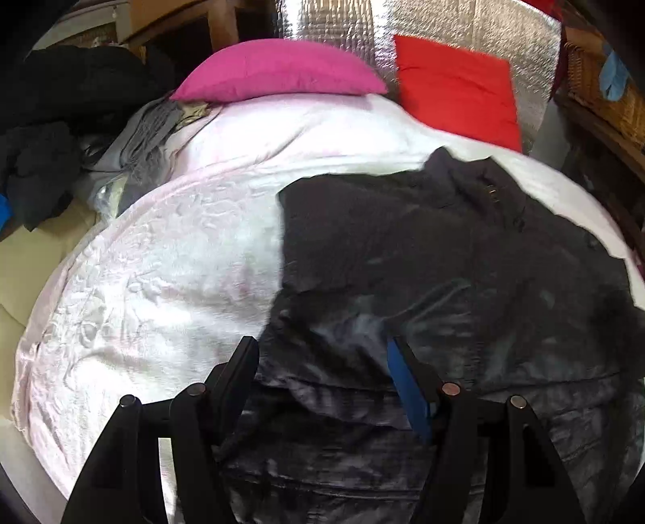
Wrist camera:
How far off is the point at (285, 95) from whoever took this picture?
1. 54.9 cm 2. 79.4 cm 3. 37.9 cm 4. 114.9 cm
3.
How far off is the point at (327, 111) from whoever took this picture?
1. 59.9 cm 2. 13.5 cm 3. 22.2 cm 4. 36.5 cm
4.
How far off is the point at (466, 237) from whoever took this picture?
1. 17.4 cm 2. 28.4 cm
1.
